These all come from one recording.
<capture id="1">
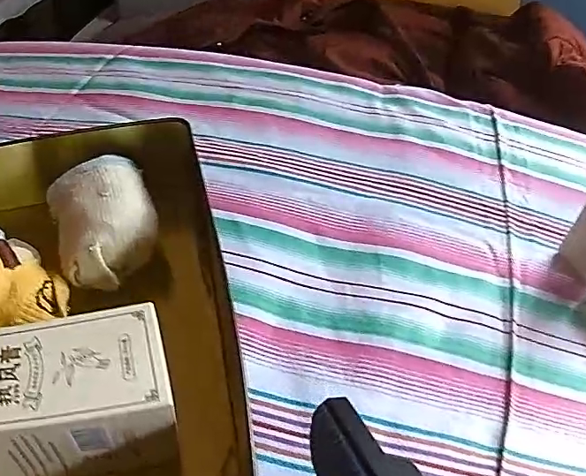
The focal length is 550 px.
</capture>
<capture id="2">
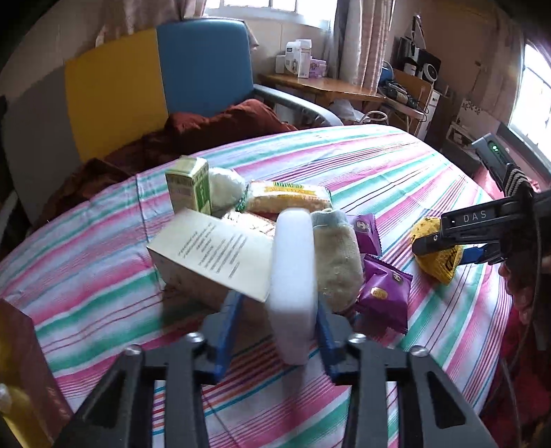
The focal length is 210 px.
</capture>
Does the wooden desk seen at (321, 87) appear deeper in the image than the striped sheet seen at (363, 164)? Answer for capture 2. Yes
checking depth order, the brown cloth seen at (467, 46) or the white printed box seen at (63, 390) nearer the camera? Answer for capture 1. The white printed box
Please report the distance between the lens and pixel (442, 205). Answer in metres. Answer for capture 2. 0.305 m
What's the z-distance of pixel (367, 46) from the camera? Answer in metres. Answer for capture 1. 0.644 m
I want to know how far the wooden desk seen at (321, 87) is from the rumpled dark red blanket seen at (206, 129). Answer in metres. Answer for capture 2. 0.634 m
